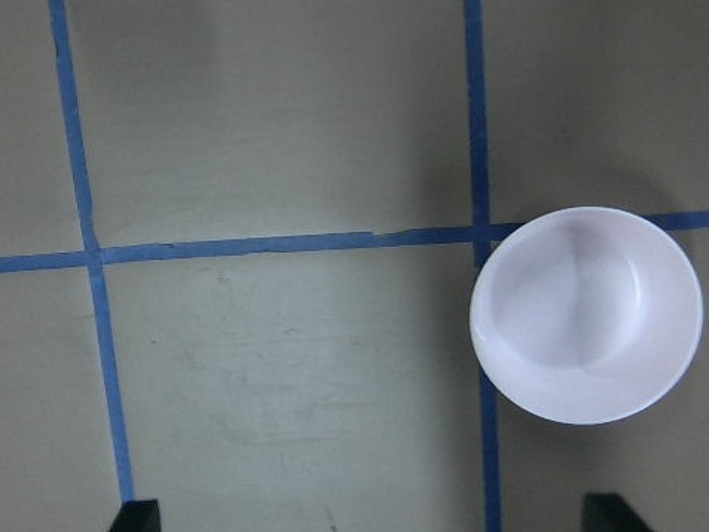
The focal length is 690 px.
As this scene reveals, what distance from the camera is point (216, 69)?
400mm

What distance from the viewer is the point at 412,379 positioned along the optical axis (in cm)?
43.2

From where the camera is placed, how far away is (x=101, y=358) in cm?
43.7

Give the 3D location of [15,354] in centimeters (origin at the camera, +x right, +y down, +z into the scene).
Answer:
(-22.2, 5.8, 43.9)

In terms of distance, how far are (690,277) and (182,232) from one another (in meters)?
0.285

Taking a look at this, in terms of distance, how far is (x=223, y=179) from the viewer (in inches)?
16.23

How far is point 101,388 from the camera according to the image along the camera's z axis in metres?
0.441

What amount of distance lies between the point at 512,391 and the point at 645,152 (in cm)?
15.5

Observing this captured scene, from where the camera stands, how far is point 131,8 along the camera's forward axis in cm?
39.5

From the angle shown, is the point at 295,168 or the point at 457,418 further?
the point at 457,418

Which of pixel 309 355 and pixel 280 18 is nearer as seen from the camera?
pixel 280 18

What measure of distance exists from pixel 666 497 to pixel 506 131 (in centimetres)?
24.9

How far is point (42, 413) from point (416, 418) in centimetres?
24.6

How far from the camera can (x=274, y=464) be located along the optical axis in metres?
0.447

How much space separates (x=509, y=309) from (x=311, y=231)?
0.127m

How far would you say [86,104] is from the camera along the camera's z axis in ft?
1.333

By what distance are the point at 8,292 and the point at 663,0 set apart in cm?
42.5

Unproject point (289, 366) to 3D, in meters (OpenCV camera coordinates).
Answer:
(-0.041, 0.063, 0.434)

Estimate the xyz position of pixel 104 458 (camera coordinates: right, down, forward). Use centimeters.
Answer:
(-16.6, 12.8, 45.1)

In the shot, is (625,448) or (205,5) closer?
(205,5)

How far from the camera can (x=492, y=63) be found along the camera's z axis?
394 millimetres
